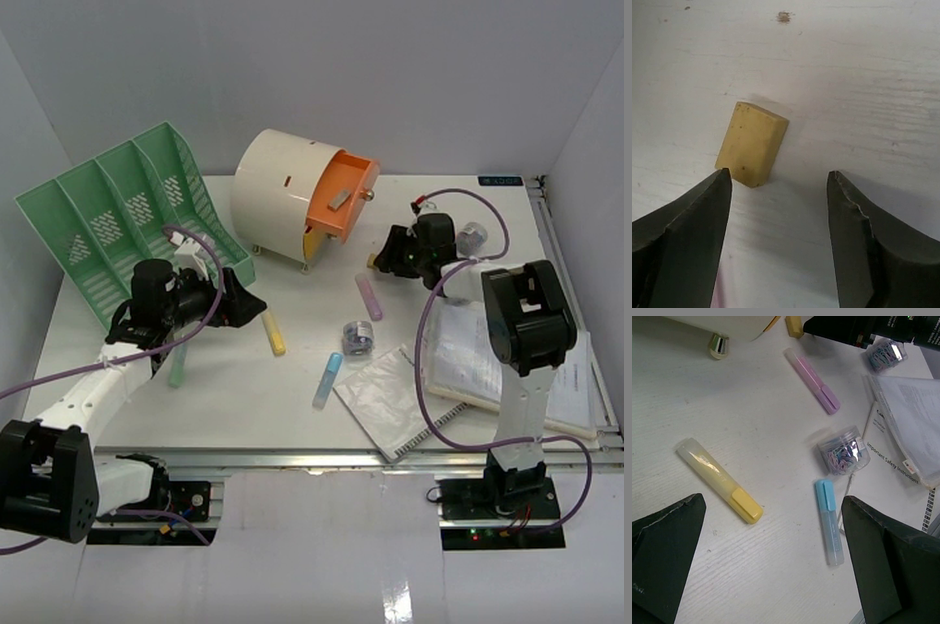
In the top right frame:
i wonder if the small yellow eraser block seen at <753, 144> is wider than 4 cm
no

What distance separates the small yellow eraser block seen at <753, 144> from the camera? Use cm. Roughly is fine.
16 cm

